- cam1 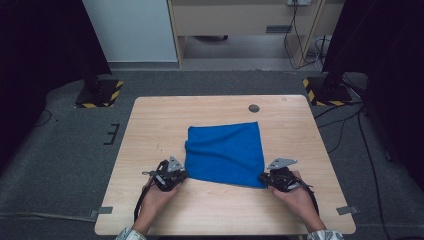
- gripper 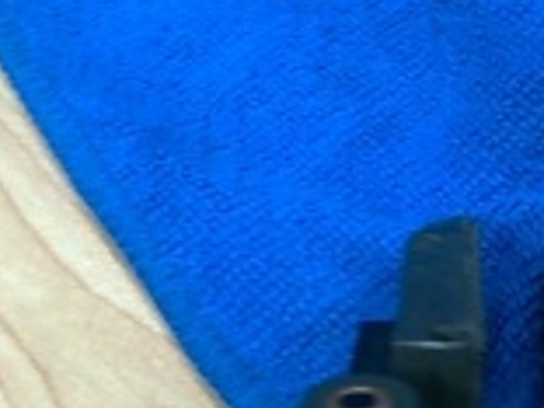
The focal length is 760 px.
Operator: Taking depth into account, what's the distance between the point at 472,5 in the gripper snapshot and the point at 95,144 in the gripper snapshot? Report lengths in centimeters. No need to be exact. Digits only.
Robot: 6
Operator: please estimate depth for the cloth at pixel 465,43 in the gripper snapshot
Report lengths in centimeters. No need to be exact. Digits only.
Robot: 12
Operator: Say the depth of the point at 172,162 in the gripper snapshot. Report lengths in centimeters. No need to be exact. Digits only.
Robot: 12
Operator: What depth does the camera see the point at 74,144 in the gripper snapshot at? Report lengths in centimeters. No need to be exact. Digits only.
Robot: 13
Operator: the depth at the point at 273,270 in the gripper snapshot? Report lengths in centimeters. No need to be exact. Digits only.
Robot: 10
